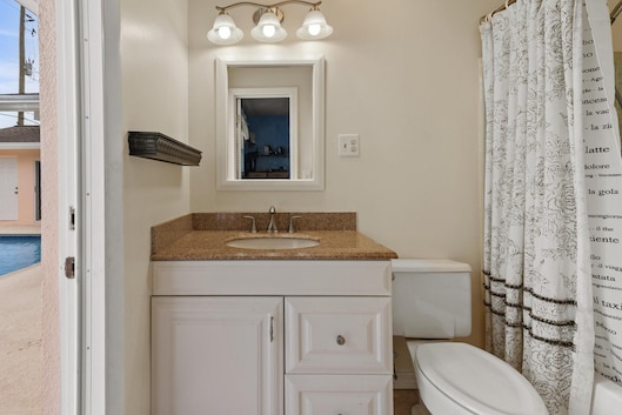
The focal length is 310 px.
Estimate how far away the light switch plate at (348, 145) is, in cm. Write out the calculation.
Endpoints: (348, 134), (348, 157)
Actual size ≈ 12.9 cm
Size in pixels = 157 − 134 = 23 px
Depth = focal length × actual size ÷ size in pixels = 310 × 12.9 ÷ 23 = 173.9 cm
